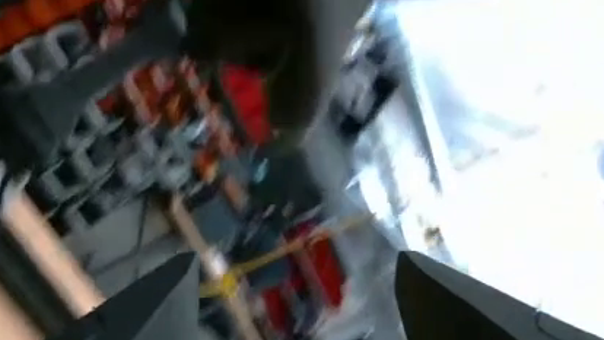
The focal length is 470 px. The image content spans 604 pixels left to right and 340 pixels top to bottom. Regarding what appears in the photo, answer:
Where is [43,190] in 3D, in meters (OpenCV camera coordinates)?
(-1.164, 0.091, 1.977)

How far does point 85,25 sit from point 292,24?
2124 mm

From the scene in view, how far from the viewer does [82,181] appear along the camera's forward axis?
6.538 ft

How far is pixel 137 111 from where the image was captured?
198.6 centimetres

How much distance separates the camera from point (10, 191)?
0.563m

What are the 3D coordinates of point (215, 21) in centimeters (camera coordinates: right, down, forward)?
(-4.7, -8.0, 25.2)

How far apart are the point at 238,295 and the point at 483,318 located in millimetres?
2371

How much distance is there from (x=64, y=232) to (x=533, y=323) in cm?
229.0

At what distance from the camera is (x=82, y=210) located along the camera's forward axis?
2028mm

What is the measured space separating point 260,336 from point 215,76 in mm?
1346

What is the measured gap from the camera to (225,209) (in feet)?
7.250

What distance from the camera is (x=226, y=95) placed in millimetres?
2027

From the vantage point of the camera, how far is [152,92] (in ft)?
6.496

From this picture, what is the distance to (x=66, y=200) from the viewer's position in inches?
78.94

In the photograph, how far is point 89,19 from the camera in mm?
2041

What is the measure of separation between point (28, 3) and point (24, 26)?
109 millimetres

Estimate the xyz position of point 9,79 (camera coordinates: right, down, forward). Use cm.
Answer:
(-121.3, -37.8, 182.0)

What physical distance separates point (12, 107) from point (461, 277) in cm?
48.3
